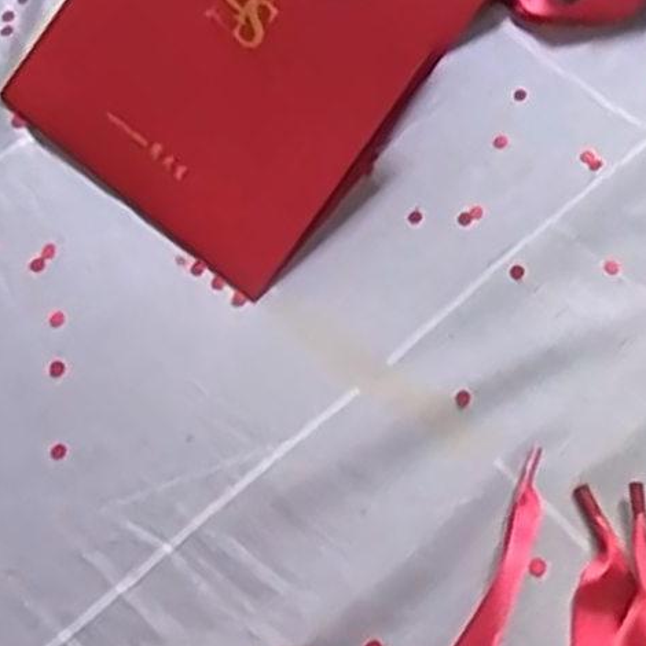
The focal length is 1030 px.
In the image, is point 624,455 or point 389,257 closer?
point 624,455

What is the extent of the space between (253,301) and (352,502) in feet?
0.269

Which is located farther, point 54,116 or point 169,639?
point 54,116

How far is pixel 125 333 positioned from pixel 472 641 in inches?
6.13

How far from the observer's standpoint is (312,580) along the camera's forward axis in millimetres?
318

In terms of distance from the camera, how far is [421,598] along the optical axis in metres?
0.314

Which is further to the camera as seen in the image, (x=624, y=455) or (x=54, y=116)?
(x=54, y=116)

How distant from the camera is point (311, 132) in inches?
14.43

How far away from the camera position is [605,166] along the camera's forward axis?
1.286 feet

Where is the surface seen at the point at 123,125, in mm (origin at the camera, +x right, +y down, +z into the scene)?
(-75, -74, 389)

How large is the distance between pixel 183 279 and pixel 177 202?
2.9cm

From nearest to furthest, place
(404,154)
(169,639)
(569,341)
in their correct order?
(169,639) < (569,341) < (404,154)

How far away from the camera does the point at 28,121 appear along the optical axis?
0.410 meters

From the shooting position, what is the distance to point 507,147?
399mm

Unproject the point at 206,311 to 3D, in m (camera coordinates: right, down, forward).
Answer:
(-0.041, -0.004, 0.368)

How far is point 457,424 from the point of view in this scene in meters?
0.339

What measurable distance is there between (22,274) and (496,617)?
202 mm

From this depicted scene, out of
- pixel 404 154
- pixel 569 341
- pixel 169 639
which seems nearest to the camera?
pixel 169 639

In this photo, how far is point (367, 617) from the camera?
0.311 meters

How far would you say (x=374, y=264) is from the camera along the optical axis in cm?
37.6

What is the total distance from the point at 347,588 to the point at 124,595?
6.7 centimetres

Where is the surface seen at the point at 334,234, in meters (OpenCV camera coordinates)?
(0.004, -0.033, 0.385)

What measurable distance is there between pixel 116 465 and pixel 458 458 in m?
0.110
